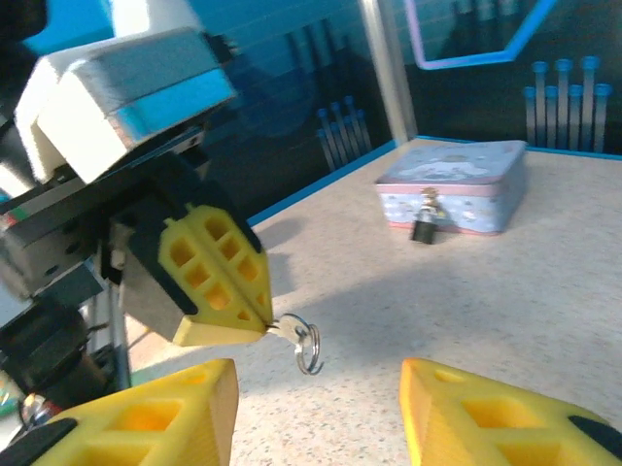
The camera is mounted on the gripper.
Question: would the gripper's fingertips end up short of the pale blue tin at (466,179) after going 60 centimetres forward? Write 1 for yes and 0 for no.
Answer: 0

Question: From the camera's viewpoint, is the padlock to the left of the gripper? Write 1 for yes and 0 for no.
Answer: 0

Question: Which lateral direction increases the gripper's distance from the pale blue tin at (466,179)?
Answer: left

